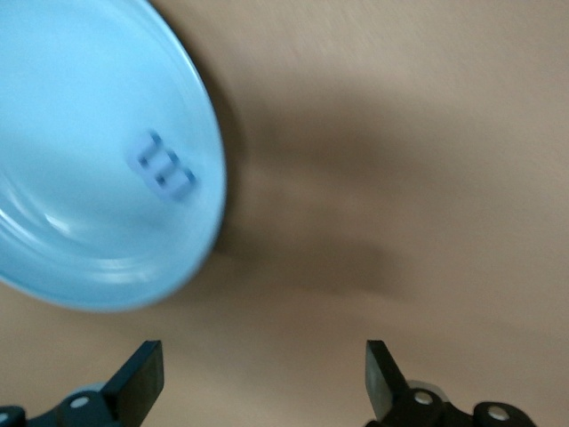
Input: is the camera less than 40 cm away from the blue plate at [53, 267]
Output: yes
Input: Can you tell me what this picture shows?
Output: A light blue plate with a small blue object on it sits on a tan surface, with the two dark jaws of a gripper at the bottom edge.
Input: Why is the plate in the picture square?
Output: The plate isn't square; its visible edge is rounded.
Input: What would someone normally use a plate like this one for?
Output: Serving or holding food
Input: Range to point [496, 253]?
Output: 19.7 cm
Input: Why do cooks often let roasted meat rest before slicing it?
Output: Resting helps the meat hold on to its juices when it's cut.
